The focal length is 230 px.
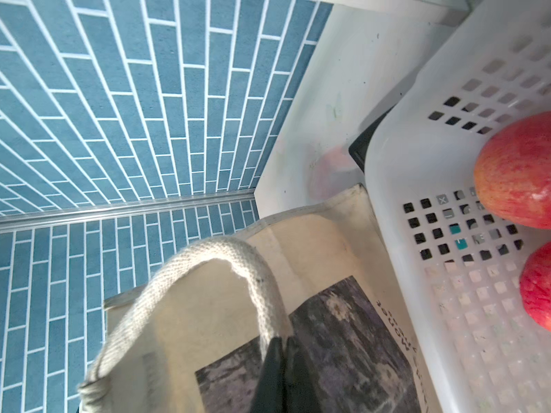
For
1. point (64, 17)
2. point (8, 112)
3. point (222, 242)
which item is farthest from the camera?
point (8, 112)

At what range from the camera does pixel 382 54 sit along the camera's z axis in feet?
0.908

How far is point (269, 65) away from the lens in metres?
0.446

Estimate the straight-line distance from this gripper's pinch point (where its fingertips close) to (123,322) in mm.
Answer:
110

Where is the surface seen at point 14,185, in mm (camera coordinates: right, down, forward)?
(-613, -46, 568)

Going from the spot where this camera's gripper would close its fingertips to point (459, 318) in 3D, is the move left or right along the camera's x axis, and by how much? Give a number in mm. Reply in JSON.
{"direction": "right", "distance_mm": 114}

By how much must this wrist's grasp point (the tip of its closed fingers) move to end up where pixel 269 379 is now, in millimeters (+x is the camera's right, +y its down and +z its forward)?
(-3, -5, -24)

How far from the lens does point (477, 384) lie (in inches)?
5.08

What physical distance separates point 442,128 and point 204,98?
0.442m

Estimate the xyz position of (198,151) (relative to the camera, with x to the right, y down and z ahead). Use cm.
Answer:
(-20.3, -13.4, 63.3)

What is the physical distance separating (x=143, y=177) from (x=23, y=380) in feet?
1.795

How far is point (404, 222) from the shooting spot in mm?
158

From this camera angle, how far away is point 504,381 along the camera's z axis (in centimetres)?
13.0

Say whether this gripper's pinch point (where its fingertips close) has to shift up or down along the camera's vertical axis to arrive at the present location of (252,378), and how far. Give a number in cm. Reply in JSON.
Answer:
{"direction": "down", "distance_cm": 6.9}

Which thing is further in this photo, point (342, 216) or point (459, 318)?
point (342, 216)

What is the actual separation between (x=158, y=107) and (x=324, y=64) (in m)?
0.325

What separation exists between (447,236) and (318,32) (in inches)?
15.49

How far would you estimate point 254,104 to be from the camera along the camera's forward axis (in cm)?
52.7

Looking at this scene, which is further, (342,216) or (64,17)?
(64,17)

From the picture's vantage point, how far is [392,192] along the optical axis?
0.536 feet

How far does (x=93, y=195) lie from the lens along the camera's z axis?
691 millimetres

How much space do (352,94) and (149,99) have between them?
0.367 m

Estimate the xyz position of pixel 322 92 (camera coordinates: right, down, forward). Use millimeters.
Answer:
(80, -179, 397)

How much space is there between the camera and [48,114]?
430 mm

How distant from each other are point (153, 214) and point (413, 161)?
0.826 m

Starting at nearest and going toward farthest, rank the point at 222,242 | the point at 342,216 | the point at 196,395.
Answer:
the point at 222,242
the point at 196,395
the point at 342,216

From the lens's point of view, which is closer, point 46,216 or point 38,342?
point 38,342
